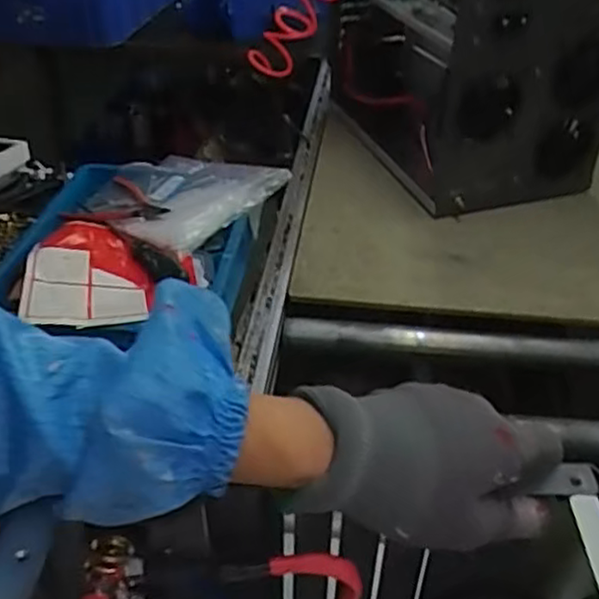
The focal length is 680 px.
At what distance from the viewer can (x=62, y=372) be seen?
0.30 meters

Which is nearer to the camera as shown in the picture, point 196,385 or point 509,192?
point 196,385

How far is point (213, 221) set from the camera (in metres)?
0.94

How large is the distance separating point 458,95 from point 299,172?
373 mm

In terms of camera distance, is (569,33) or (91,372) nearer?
(91,372)

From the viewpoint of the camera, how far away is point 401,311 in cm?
96.2

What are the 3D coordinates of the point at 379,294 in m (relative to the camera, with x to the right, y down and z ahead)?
(0.117, -0.007, 1.003)

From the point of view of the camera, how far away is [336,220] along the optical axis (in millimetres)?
1116

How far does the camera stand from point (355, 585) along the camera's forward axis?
34.6 cm

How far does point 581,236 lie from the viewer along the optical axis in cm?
110.6

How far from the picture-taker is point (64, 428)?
0.30 meters

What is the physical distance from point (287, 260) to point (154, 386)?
2.555 ft

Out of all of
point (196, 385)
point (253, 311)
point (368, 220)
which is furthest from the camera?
point (368, 220)

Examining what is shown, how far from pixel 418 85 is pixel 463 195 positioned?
0.43m

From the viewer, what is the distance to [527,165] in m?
1.13

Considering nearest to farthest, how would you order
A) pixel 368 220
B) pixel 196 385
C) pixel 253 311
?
pixel 196 385, pixel 253 311, pixel 368 220

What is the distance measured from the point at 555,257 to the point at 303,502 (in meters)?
0.85

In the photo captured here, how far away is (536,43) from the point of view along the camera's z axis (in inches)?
39.14

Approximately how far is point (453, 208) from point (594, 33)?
336 millimetres

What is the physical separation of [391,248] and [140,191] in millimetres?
393

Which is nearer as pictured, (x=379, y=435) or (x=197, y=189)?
(x=379, y=435)

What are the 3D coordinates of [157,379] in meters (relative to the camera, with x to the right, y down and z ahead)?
(-0.059, 0.033, 0.286)

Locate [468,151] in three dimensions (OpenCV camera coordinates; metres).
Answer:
(0.279, -0.245, 1.112)
